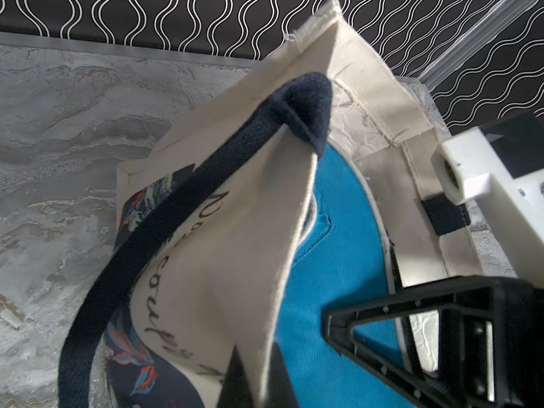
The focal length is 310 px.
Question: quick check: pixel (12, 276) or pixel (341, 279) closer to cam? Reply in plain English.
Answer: Between pixel (12, 276) and pixel (341, 279), the one that comes first in depth is pixel (341, 279).

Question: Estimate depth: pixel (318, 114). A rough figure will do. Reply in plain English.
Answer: In camera coordinates, pixel (318, 114) has a depth of 10 cm.

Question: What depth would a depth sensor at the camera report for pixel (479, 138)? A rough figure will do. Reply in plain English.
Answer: Pixel (479, 138) has a depth from the camera of 17 cm.

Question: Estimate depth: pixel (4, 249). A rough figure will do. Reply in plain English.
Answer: In this image, the depth of pixel (4, 249) is roughly 29 cm.

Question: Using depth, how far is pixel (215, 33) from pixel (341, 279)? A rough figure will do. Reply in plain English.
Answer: The Euclidean distance from pixel (215, 33) to pixel (341, 279) measures 44 cm.

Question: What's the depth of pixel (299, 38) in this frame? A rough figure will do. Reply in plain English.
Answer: The distance between the lens and pixel (299, 38) is 16 cm.

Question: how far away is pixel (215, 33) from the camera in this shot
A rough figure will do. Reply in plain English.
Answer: The camera sees pixel (215, 33) at a depth of 49 cm.

